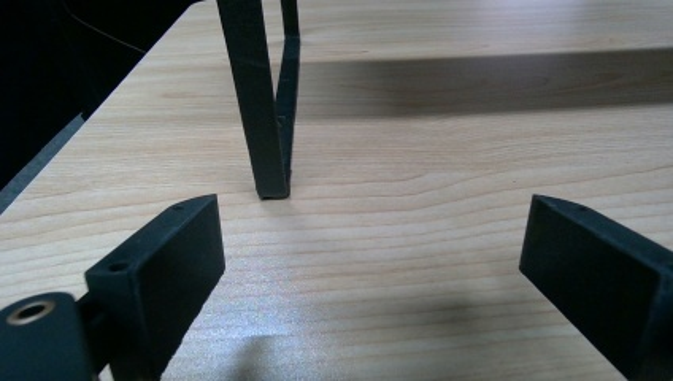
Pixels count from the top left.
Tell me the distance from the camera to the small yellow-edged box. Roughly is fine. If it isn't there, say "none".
none
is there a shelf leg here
yes
